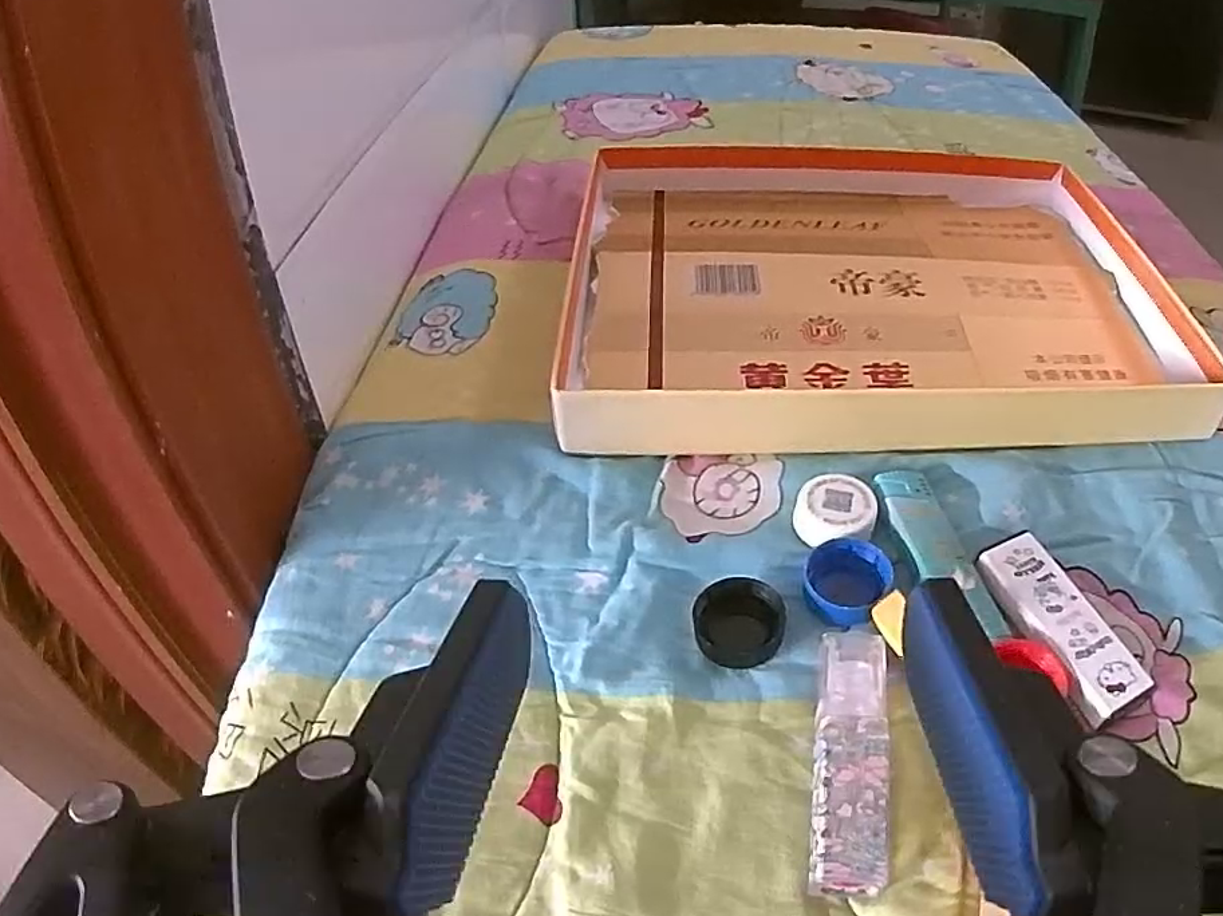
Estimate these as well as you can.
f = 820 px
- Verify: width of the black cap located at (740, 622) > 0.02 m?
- Yep.
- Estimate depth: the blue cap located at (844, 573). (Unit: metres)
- ~0.282 m.
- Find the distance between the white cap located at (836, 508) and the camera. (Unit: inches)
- ~11.5 in.
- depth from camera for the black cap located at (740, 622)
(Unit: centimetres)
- ~26.2 cm.
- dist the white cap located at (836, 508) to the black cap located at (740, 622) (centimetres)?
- ~5.7 cm.
